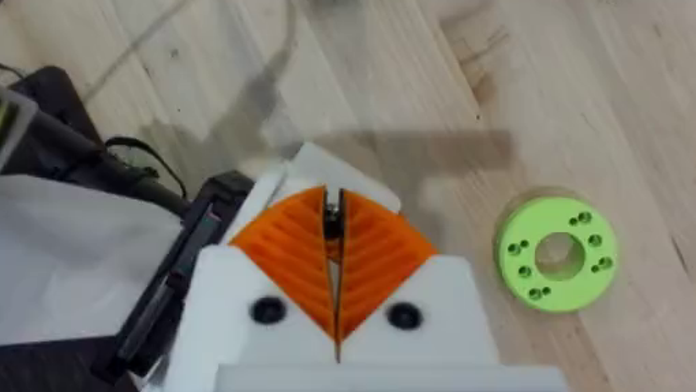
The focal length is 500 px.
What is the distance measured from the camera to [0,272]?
156 mm

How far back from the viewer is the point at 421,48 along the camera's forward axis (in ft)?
1.30

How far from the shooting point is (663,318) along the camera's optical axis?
41.6 cm

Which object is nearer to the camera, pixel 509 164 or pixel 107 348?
pixel 107 348

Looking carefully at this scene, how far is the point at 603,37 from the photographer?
15.48 inches

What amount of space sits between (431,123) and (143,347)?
0.27 meters

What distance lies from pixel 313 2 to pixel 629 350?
0.38m

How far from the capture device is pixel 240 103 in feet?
1.32

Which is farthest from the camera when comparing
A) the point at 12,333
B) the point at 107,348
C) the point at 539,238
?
the point at 539,238

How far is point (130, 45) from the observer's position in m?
0.40

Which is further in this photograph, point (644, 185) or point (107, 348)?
point (644, 185)

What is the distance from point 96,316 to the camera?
19.9cm

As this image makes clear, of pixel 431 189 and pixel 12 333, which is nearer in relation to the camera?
pixel 12 333

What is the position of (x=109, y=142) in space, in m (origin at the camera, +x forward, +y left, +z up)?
(0.403, 0.196, 0.044)

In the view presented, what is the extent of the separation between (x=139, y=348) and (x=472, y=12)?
33.3cm

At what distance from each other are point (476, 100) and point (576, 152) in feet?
0.29

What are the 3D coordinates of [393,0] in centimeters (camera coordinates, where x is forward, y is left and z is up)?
(39.2, -3.6, 15.5)

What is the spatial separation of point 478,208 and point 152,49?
0.29 m

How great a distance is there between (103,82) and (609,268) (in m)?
0.43

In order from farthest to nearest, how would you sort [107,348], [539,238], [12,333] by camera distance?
[539,238]
[107,348]
[12,333]

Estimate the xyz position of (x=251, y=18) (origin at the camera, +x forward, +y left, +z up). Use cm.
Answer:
(39.4, 7.8, 14.3)

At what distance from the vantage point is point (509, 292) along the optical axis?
16.37 inches

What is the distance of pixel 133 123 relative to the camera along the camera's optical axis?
40.5 cm
